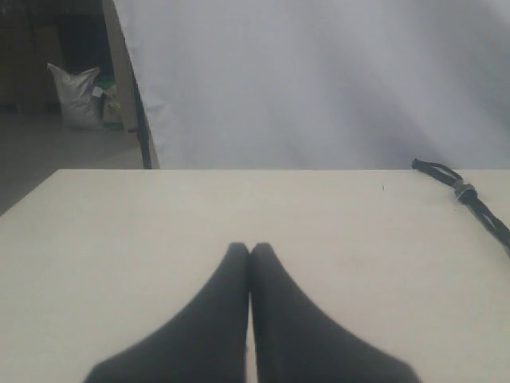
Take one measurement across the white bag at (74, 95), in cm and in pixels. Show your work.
Actual size ≈ 29.1 cm
Edges: (74, 75), (76, 129)
Size in pixels = √((76 - 74)² + (129 - 75)²) = 54 px
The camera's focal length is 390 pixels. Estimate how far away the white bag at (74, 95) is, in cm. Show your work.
Distance from the camera = focal length · actual size / size in pixels = 390 · 29.1 / 54 = 210.2 cm
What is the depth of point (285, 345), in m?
0.064
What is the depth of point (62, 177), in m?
0.680
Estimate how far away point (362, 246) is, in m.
0.475
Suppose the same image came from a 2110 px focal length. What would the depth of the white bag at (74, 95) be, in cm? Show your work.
Distance from the camera = focal length · actual size / size in pixels = 2110 · 29.1 / 54 = 1137.1 cm
